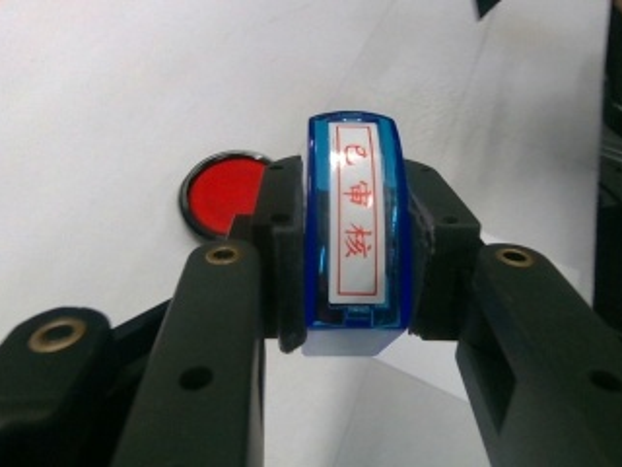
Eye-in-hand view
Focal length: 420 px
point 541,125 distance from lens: 13 inches.
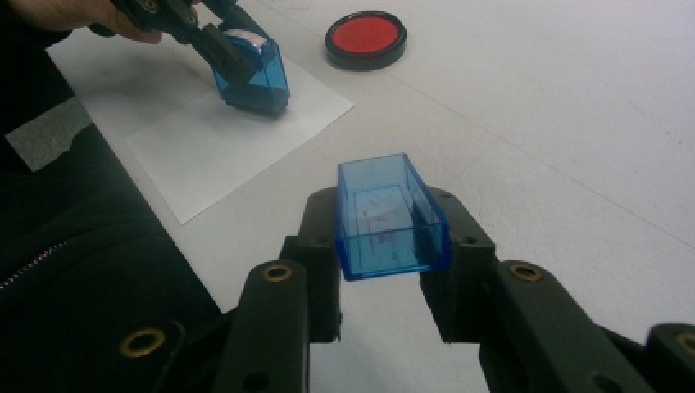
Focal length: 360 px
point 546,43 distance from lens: 11 inches.
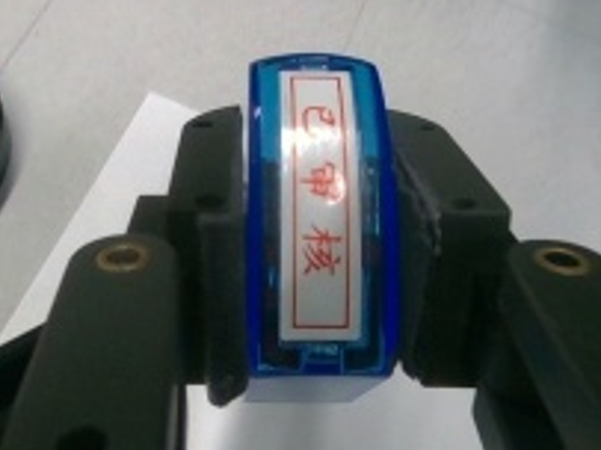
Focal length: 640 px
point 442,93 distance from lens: 8 inches.
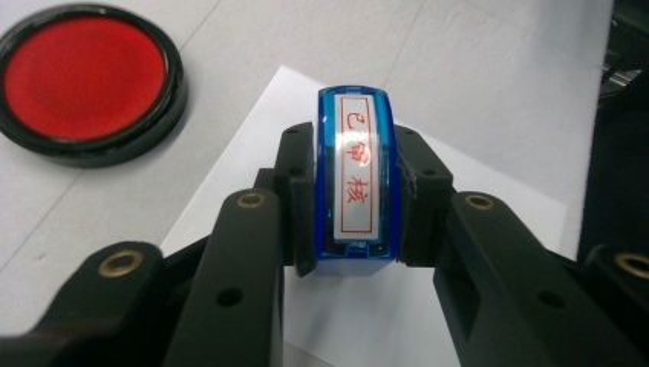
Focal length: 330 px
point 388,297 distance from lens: 5 inches.
